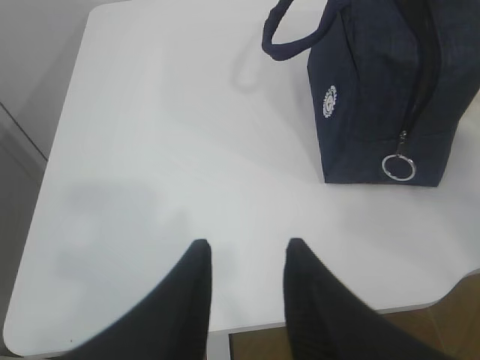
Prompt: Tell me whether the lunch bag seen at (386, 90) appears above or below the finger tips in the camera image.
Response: above

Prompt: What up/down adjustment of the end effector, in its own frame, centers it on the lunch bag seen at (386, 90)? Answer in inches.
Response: up by 0.9 in

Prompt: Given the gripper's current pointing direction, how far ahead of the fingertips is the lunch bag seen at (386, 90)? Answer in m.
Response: 0.207 m

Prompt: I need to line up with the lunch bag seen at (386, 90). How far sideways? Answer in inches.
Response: right by 4.6 in

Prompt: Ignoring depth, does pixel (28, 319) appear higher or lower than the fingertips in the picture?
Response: lower

